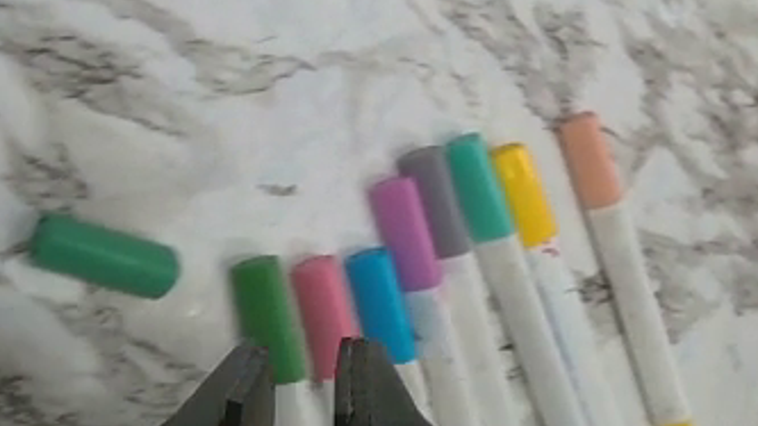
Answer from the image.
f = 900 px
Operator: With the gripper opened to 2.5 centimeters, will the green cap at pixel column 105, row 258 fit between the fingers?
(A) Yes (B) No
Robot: A
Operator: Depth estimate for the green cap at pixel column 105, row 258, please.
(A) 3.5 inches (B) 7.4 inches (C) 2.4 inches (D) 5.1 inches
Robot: B
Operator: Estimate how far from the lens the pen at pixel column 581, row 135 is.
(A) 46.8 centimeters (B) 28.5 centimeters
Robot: B
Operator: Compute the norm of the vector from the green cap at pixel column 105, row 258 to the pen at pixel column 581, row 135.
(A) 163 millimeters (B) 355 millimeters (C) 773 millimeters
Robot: A
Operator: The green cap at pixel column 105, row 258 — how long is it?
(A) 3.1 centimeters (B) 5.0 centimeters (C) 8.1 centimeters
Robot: A
